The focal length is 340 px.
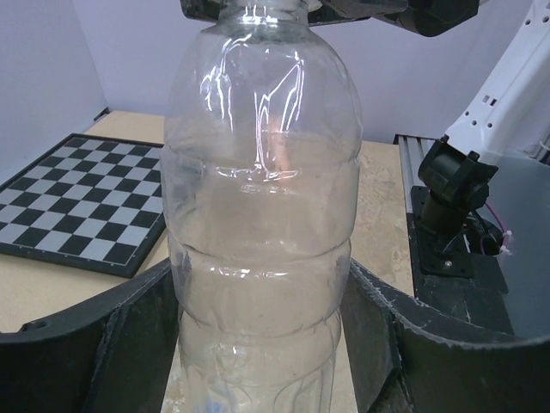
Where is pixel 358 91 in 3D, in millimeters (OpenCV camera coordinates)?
(166, -249, 709)

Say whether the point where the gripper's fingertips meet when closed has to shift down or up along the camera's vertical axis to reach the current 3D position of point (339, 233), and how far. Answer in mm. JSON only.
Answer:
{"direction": "up", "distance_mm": 17}

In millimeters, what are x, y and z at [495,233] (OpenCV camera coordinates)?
(339, 38, 523)

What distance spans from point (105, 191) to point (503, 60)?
0.602 metres

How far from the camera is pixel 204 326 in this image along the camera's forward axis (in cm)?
10.8

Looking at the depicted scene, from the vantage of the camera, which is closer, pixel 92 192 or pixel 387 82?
pixel 92 192

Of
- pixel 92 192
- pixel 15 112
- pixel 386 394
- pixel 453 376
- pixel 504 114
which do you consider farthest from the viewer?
pixel 15 112

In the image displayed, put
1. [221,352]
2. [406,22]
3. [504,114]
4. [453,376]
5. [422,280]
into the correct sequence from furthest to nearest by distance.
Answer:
[422,280] → [504,114] → [406,22] → [221,352] → [453,376]

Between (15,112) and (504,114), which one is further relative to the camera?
(15,112)

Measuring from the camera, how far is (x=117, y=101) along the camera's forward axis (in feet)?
2.786

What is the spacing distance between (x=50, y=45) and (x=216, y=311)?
31.90 inches

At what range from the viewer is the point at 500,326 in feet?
1.338

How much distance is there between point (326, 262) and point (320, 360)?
1.57 inches

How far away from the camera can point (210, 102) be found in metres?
0.083

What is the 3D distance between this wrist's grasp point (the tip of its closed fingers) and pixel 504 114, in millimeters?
386

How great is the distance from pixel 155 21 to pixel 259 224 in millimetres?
779

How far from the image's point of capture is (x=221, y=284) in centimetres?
9.9

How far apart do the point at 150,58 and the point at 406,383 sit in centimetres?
84.9

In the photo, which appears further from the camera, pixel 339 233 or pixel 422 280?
pixel 422 280

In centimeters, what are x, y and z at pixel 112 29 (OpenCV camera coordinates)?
(-37.3, -39.7, 73.4)

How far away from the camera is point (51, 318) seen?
8.0 centimetres

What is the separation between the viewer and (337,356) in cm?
38.5

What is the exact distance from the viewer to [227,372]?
0.110 m

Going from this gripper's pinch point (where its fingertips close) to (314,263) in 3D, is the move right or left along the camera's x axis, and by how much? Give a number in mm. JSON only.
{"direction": "right", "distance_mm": 18}

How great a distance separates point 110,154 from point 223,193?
2.151 feet

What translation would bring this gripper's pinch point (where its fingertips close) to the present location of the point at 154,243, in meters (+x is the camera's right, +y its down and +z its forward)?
(-0.180, 0.027, 0.351)

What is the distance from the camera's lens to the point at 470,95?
0.669 m
